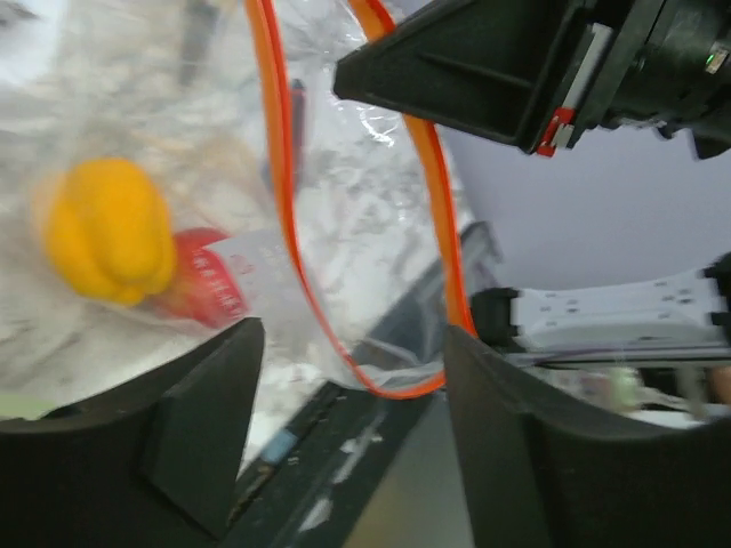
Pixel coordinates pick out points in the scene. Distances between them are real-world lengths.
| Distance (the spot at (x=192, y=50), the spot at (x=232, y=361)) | 38 centimetres |
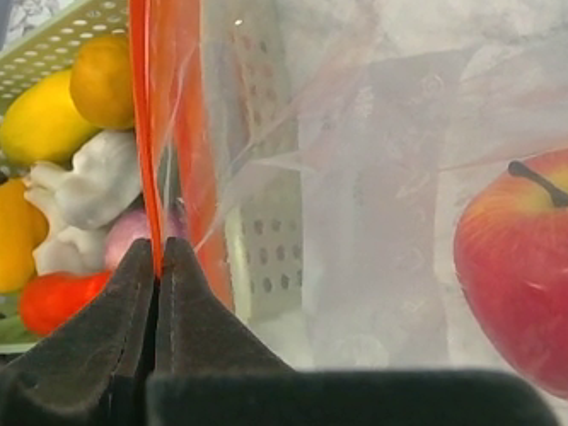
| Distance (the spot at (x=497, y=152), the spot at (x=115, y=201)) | 22 centimetres |
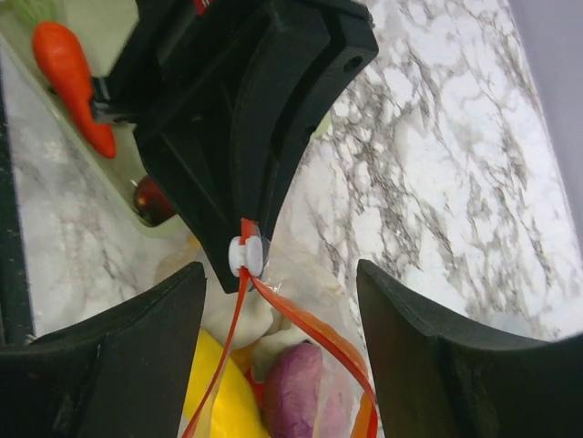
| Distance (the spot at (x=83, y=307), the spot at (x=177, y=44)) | 31 centimetres |
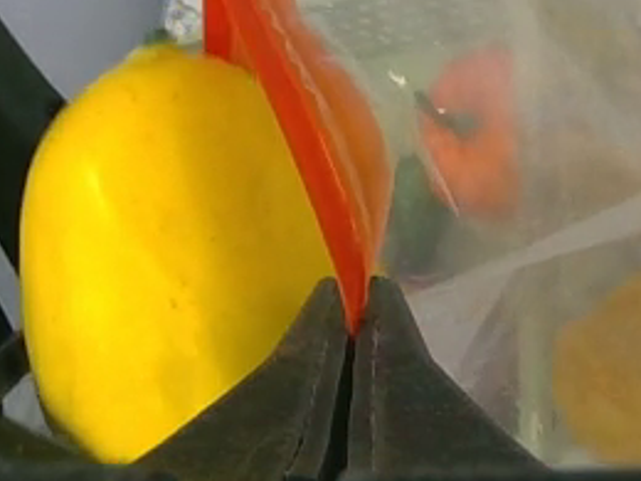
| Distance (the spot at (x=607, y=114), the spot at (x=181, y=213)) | 25 centimetres |
